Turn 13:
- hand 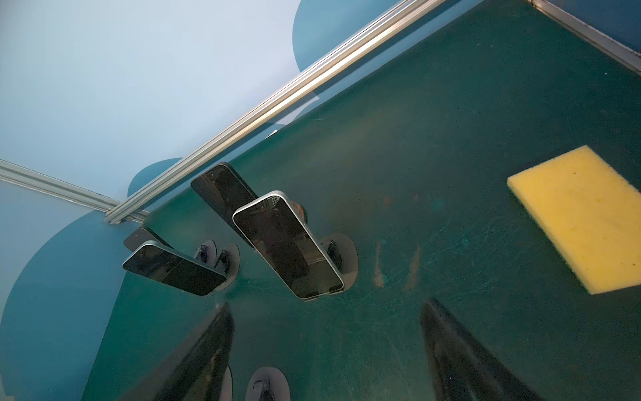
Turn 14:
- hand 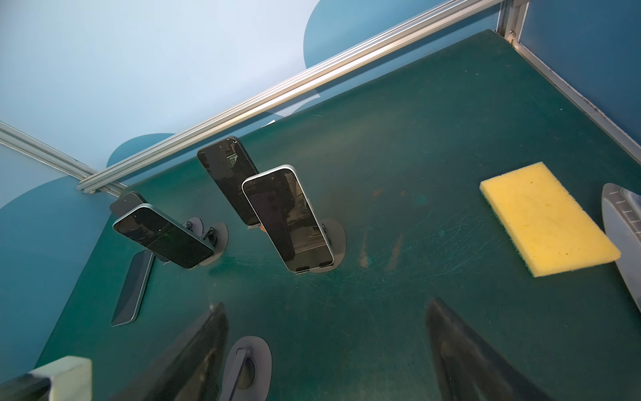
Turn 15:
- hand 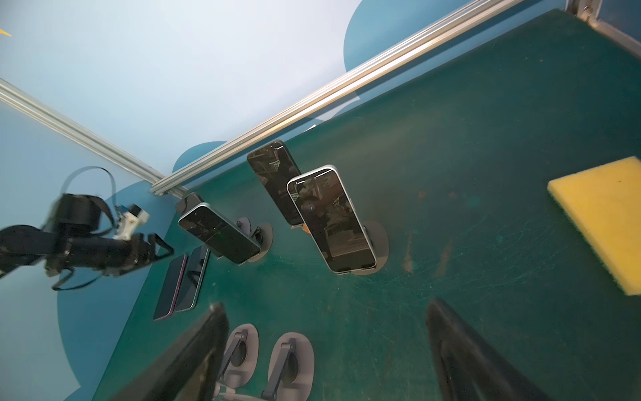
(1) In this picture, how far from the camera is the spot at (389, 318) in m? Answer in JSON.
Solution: {"result_m": 0.30}
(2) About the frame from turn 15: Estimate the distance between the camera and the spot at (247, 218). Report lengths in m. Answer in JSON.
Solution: {"result_m": 0.58}
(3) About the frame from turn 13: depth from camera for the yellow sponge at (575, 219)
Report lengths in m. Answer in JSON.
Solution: {"result_m": 0.21}
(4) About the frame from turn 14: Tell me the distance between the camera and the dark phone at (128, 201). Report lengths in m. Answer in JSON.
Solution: {"result_m": 0.41}
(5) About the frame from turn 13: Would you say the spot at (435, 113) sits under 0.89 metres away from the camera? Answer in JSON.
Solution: {"result": true}
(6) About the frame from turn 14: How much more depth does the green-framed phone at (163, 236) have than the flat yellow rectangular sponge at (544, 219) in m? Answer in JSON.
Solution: {"result_m": 0.12}
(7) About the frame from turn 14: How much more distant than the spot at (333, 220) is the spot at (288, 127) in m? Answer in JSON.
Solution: {"result_m": 0.18}
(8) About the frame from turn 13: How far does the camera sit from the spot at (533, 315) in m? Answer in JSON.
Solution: {"result_m": 0.21}
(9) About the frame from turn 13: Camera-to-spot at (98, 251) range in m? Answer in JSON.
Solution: {"result_m": 0.69}
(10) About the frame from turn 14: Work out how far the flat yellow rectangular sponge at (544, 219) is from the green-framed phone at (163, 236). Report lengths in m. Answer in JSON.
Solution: {"result_m": 0.53}
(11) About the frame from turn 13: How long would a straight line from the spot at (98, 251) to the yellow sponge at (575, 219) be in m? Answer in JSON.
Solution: {"result_m": 1.05}
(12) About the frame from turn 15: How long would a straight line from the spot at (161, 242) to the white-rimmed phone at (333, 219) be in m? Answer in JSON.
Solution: {"result_m": 0.48}
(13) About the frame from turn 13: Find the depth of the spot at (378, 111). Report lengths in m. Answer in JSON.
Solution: {"result_m": 0.43}
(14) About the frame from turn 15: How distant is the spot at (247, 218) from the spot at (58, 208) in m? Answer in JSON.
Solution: {"result_m": 0.34}
